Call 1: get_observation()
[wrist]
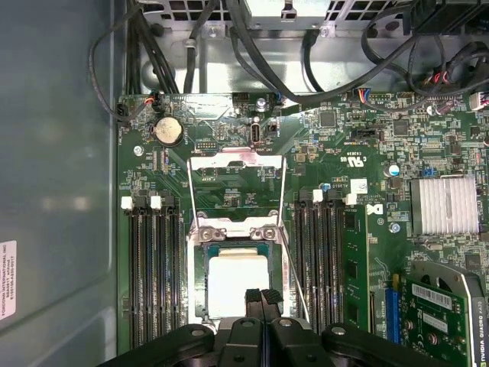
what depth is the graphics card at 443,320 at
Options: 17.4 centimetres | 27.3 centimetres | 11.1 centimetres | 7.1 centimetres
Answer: 17.4 centimetres
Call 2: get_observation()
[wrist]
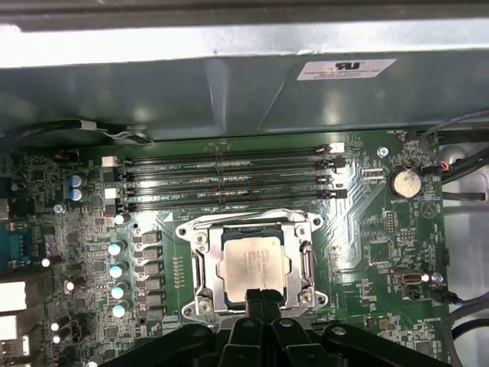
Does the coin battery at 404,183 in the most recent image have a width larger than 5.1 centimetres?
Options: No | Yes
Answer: No
